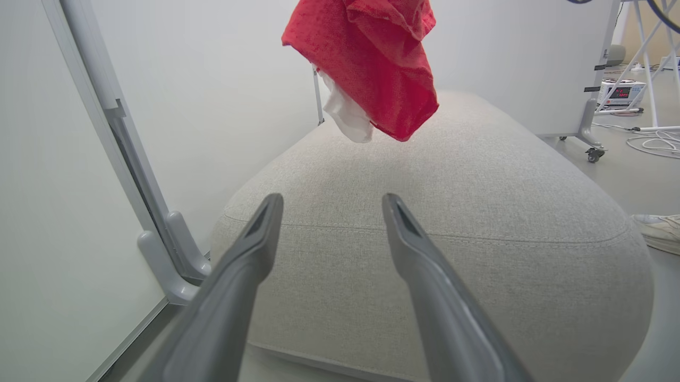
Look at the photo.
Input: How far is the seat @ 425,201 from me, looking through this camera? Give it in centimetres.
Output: Approximately 30.4cm.
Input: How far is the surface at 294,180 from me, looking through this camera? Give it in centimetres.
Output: Approximately 39.9cm.
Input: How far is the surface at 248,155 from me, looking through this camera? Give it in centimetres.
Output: Approximately 88.2cm.
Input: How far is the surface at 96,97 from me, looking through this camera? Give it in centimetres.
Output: Approximately 44.6cm.
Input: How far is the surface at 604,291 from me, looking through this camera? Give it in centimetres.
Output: Approximately 22.9cm.
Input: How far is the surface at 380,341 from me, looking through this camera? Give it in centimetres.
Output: Approximately 31.9cm.
